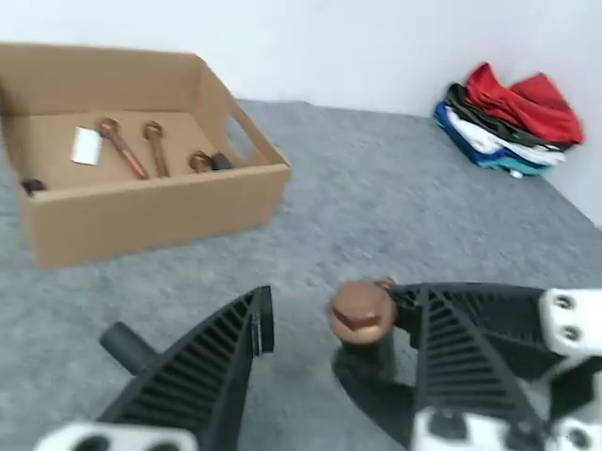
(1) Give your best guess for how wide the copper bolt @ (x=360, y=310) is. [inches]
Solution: 0.8 in
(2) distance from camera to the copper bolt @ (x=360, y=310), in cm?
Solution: 12.5 cm
